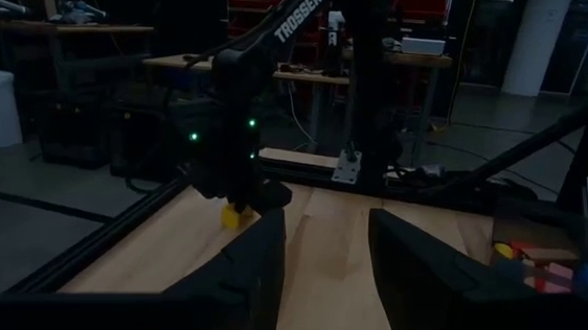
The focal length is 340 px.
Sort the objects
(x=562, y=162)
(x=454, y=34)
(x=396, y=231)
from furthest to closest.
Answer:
(x=454, y=34) → (x=562, y=162) → (x=396, y=231)

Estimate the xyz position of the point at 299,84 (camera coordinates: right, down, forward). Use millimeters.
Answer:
(59, -818, 3433)

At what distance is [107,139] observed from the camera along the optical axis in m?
2.619

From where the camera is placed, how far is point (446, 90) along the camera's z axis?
395.9 cm

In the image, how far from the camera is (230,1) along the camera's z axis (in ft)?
12.183

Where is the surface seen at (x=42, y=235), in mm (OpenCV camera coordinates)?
(-1403, 394, 1882)

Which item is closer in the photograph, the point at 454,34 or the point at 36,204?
the point at 36,204

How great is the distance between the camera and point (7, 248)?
176.4 centimetres

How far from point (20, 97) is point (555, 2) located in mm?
6227

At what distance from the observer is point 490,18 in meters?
4.639

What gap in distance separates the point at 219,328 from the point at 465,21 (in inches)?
174.57

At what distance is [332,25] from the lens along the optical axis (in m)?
2.613

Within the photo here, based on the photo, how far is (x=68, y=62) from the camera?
315.0 cm

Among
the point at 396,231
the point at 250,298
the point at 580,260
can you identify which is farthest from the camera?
the point at 580,260

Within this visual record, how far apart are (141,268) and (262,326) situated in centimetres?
46.2

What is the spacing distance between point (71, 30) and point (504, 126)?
4778mm

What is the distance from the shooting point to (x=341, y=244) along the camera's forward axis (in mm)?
550

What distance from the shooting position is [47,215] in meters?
2.060

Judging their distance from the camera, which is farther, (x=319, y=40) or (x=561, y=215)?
(x=319, y=40)

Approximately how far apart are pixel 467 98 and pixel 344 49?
328.8 centimetres

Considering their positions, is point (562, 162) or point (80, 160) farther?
point (562, 162)

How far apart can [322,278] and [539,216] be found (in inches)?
14.60

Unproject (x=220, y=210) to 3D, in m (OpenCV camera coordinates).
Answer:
(-0.136, 0.084, 0.626)
